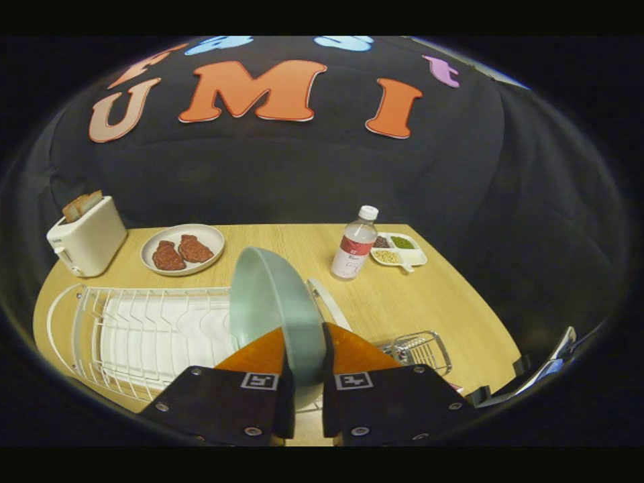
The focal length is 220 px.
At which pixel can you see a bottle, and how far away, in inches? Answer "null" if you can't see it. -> (355, 245), 14.5 inches
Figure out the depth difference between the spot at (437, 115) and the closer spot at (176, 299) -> about 8.2 inches
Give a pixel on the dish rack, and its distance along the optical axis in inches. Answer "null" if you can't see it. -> (149, 332), 9.6 inches
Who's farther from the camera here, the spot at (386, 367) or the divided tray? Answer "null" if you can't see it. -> the divided tray
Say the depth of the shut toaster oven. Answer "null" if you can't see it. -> null
